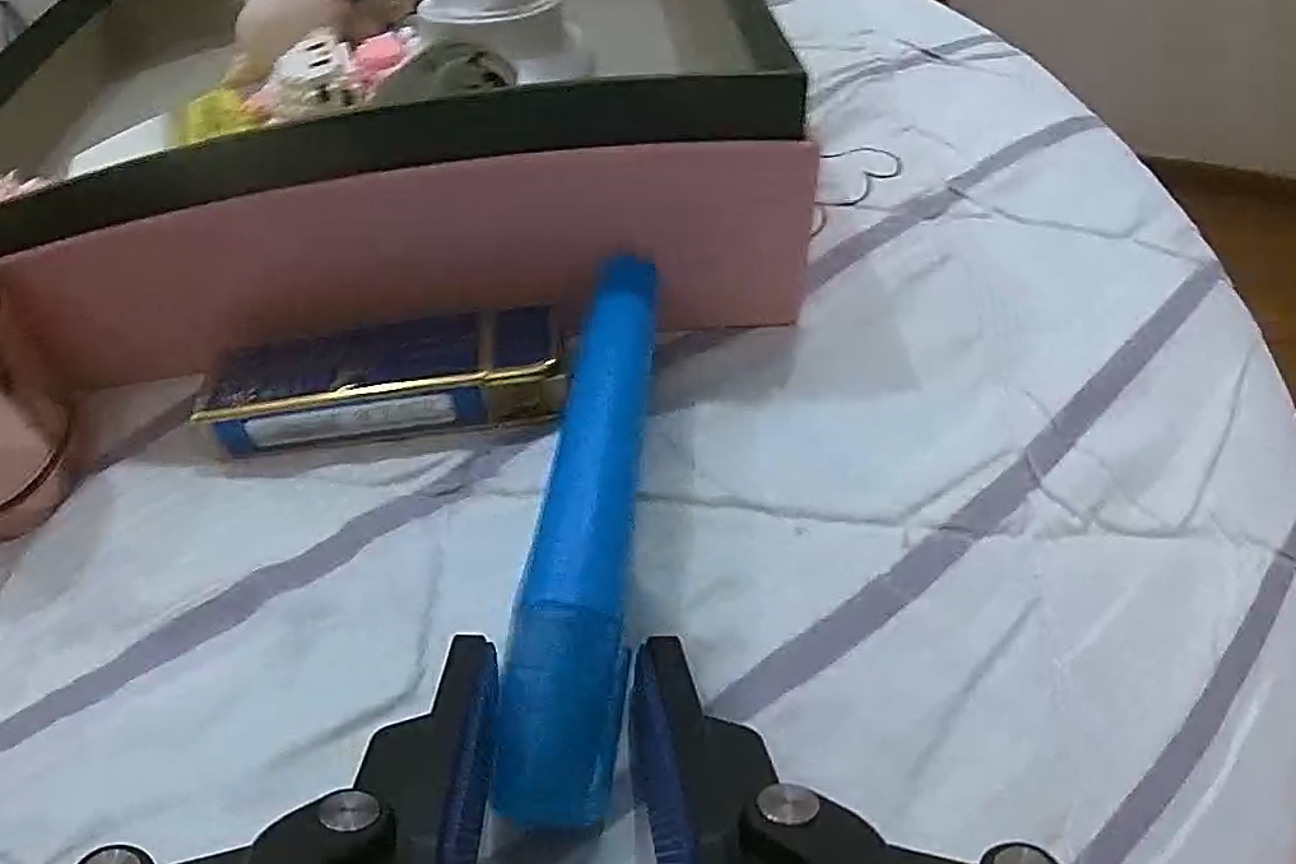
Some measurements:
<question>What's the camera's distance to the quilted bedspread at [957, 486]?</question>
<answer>13.6 centimetres</answer>
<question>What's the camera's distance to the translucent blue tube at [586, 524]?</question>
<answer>11.6 centimetres</answer>
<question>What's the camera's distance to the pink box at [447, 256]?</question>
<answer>15.1 centimetres</answer>
